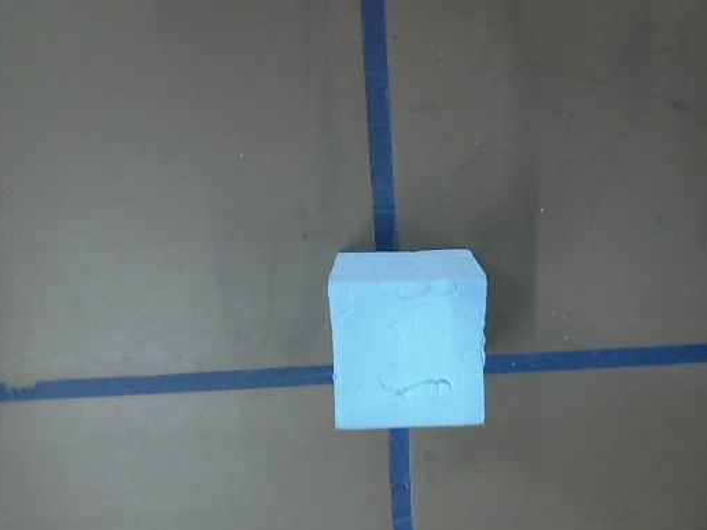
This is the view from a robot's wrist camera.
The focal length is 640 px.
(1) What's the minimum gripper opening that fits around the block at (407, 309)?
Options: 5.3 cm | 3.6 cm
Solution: 5.3 cm
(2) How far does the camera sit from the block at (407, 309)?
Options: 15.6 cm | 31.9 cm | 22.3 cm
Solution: 22.3 cm
